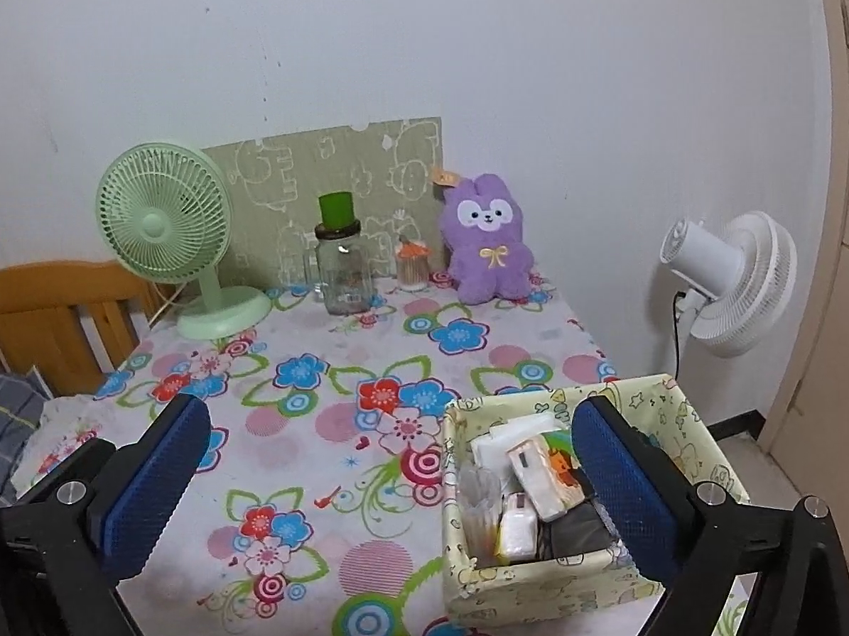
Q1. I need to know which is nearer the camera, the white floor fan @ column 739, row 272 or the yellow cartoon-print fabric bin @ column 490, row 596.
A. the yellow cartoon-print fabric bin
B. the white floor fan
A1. A

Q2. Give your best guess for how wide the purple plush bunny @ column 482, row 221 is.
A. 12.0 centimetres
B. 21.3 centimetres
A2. A

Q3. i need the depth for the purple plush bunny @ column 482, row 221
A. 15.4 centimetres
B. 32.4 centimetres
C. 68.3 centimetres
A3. C

